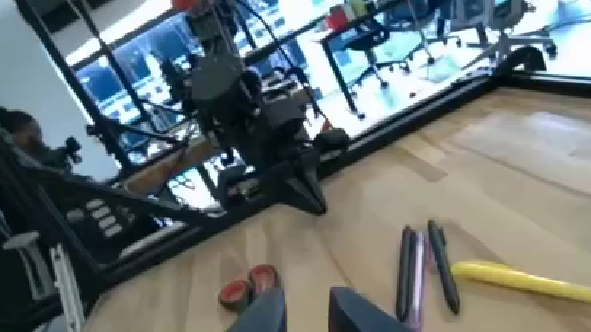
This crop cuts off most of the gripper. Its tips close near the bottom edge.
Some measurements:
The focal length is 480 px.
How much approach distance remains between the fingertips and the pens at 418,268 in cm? 28.4cm
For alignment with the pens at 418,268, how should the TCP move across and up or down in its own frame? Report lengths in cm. 11.9cm right / 12.0cm down
